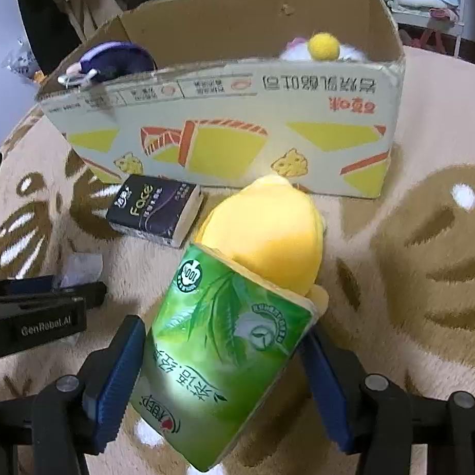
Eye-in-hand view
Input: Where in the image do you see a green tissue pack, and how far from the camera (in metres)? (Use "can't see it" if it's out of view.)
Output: (x=223, y=352), 0.095 m
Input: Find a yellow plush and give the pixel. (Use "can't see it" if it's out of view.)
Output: (x=268, y=233)
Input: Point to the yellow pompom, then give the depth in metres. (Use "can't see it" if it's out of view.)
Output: (x=320, y=45), 0.127 m
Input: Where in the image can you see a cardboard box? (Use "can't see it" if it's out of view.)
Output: (x=223, y=125)
